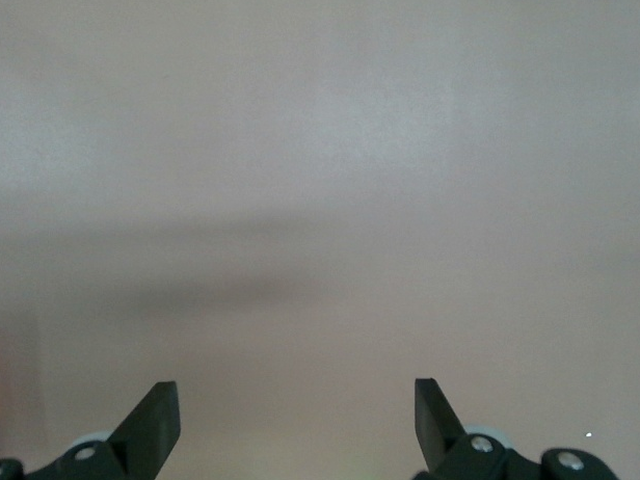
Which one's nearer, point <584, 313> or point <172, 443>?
point <172, 443>
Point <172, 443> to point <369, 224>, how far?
roughly 49 cm
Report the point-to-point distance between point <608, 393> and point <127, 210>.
roughly 84 cm
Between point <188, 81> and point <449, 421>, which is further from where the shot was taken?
point <188, 81>
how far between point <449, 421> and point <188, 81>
roughly 58 cm
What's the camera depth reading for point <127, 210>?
roughly 60 cm
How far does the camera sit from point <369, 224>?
roughly 61 cm
